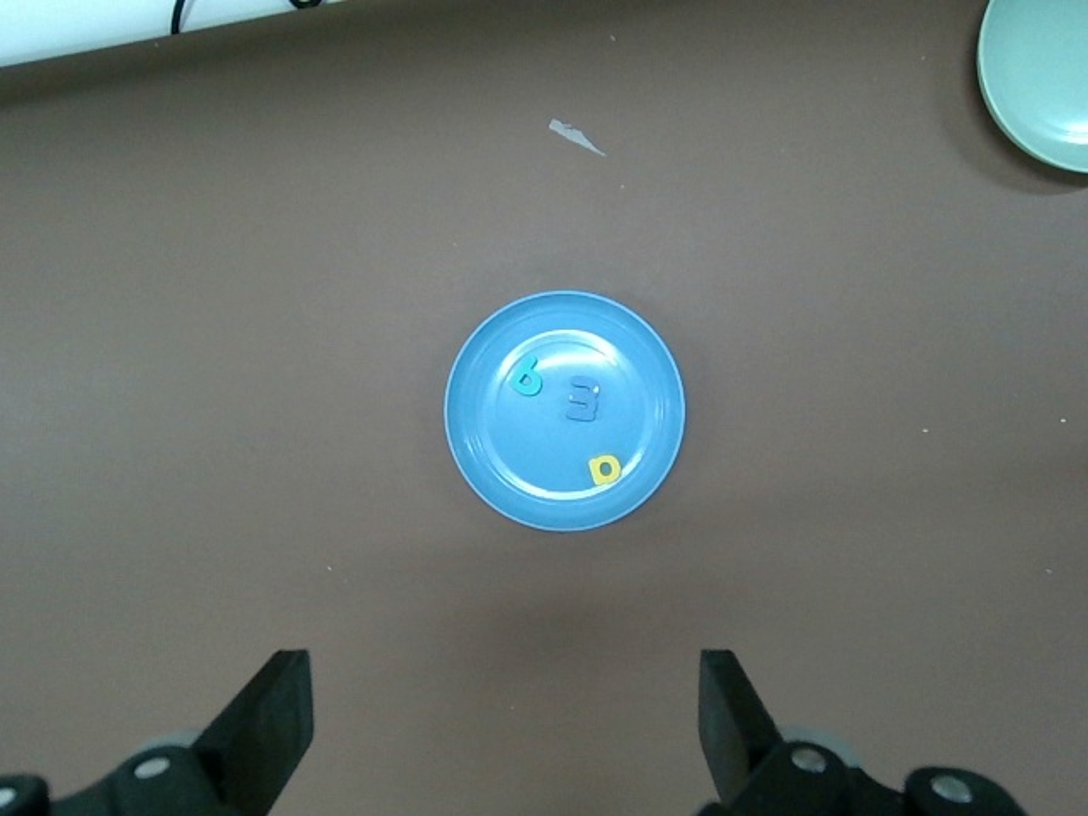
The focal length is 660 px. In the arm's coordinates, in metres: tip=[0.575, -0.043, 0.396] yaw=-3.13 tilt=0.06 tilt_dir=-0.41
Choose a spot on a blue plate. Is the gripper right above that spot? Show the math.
Blue plate: pixel (565, 391)
Where the gripper would land: (562, 458)
Error right in the image: about 0.004 m
Error up in the image: about 0.056 m
Image right, in the arm's axes = (cos(yaw), sin(yaw)) = (cos(-3.13), sin(-3.13)) = (-1.000, -0.012)
Image up, in the arm's axes = (-sin(yaw), cos(yaw)) = (0.012, -1.000)
Move = error right * image right + error up * image up = 0.004 * (-1.000, -0.012) + 0.056 * (0.012, -1.000) = (-0.003, -0.056) m
Target = tip + move = (0.575, -0.043) + (-0.003, -0.056) = (0.572, -0.099) m
Distance to move = sqrt((-0.003)^2 + (-0.056)^2) = 0.056 m
Lined up (within 0.02 m)? 0.056 >= 0.02, so no
